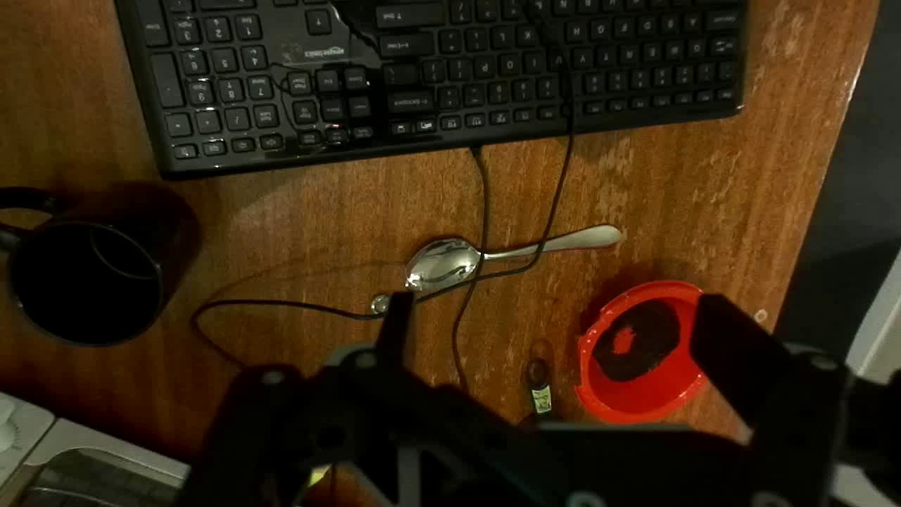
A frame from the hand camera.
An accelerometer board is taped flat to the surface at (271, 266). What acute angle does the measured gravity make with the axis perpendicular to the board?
Approximately 0 degrees
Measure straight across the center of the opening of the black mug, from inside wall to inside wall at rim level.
Approximately 0.080 m
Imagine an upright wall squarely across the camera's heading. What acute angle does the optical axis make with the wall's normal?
Approximately 65 degrees
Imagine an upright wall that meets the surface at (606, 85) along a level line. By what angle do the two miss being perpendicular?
Approximately 2 degrees
